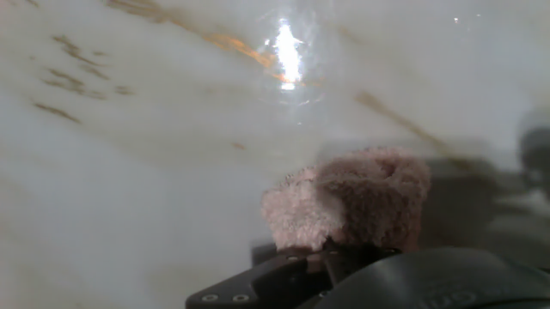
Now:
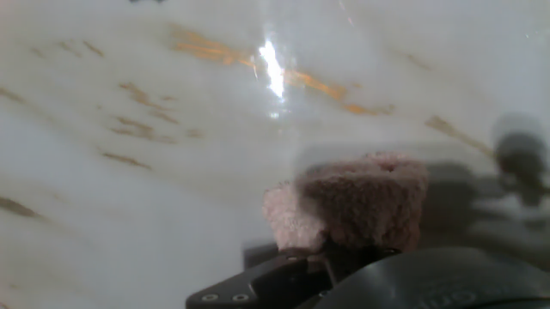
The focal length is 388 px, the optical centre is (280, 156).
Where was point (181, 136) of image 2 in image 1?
[112, 92]
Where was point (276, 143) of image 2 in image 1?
[205, 106]
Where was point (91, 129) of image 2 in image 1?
[24, 79]
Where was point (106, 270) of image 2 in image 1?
[34, 220]
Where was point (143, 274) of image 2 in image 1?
[69, 226]
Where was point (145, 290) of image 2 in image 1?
[71, 242]
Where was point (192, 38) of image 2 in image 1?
out of view
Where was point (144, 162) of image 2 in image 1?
[74, 116]
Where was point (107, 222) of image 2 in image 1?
[37, 173]
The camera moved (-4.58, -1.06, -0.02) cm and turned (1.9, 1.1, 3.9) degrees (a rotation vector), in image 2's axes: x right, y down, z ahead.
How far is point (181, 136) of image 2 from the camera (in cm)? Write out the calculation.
Match in image 1: (112, 92)
Lens distortion: small
With the camera's turn undone = (112, 92) rotated by (-1.9, -1.1, -3.9) degrees = (100, 116)
Shift in x = 100 − 181 = -81 px
Pixels from centre = 100 − 280 = -180 px
Depth = (focal length × move right − pixels from centre × move ahead) / shift = (388 × (-4.58) − (-180) × (-0.02)) / (-81) = (-1777.04 − 3.6) / (-81) = -1780.64 / (-81) = 22.0 cm
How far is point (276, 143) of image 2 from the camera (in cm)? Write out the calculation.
Match in image 1: (205, 106)
Lens distortion: small
With the camera's turn undone = (205, 106) rotated by (-1.9, -1.1, -3.9) degrees = (195, 124)
Shift in x = 195 − 276 = -81 px
Pixels from centre = 195 − 280 = -85 px
Depth = (focal length × move right − pixels from centre × move ahead) / shift = (388 × (-4.58) − (-85) × (-0.02)) / (-81) = (-1777.04 − 1.7) / (-81) = -1778.74 / (-81) = 22.0 cm
